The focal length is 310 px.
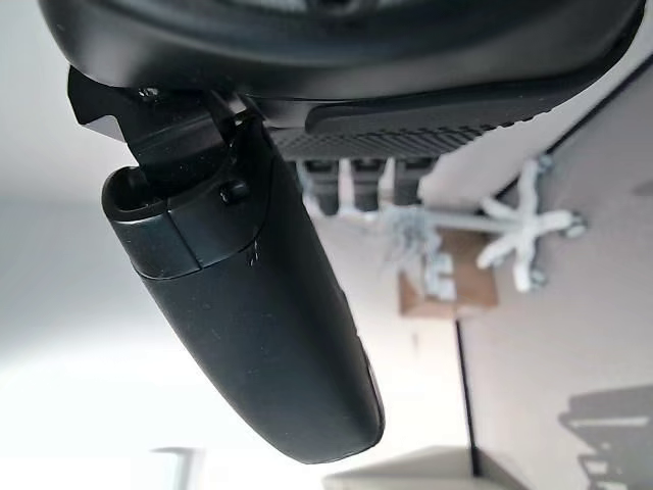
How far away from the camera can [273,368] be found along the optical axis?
0.254 ft

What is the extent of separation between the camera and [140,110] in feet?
0.199

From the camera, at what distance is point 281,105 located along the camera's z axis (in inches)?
2.53

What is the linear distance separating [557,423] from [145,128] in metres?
1.256

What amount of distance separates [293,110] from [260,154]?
1.3 centimetres

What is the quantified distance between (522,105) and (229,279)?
0.236 ft

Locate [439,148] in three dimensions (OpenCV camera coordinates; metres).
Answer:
(0.037, -0.035, 0.099)

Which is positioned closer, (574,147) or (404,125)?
(404,125)

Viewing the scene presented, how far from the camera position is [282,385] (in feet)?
0.260

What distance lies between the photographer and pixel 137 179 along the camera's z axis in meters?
0.069

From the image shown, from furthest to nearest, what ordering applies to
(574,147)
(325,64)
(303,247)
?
(574,147), (303,247), (325,64)

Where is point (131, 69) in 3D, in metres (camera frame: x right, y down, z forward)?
(-0.032, -0.031, 0.051)

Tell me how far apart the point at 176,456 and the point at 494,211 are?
1523 mm

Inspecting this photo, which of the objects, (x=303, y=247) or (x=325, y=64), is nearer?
(x=325, y=64)

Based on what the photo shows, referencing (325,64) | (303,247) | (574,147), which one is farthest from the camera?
(574,147)

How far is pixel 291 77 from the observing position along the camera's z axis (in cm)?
5.3

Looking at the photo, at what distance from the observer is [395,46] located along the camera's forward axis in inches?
1.86

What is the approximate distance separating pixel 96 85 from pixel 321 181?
0.348ft

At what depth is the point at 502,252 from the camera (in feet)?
3.776

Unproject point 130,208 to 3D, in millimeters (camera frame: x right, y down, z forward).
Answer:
(-42, -10, 66)

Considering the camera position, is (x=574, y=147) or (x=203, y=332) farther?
(x=574, y=147)

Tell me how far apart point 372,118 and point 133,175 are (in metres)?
0.056

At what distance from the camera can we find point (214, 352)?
2.98 inches
